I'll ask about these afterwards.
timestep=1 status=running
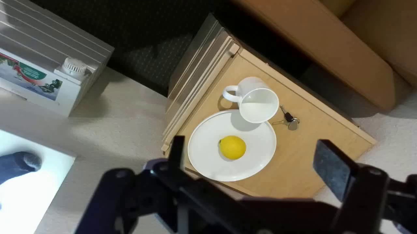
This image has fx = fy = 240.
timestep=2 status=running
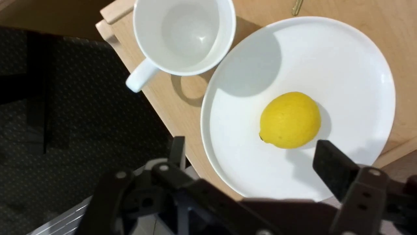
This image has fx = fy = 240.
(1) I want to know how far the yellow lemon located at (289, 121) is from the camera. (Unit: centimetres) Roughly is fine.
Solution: ~28 centimeters
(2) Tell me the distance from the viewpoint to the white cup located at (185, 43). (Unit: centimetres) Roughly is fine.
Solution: ~30 centimeters
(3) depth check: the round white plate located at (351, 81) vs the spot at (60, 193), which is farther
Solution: the spot at (60, 193)
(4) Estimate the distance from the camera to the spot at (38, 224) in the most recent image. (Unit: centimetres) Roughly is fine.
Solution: ~120 centimeters
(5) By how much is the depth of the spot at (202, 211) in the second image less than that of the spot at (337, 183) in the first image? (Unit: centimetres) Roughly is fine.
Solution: 5 centimeters
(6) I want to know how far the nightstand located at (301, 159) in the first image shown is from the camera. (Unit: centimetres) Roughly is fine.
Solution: ~78 centimeters
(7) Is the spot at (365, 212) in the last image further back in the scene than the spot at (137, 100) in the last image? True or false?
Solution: false
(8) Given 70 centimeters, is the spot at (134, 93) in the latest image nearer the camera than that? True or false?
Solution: false
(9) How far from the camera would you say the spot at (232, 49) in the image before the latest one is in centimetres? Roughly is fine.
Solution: ~60 centimeters
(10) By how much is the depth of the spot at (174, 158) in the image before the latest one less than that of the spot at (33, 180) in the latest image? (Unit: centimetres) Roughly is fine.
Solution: 100 centimeters
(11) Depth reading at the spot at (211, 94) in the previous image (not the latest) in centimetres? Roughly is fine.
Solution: ~65 centimeters
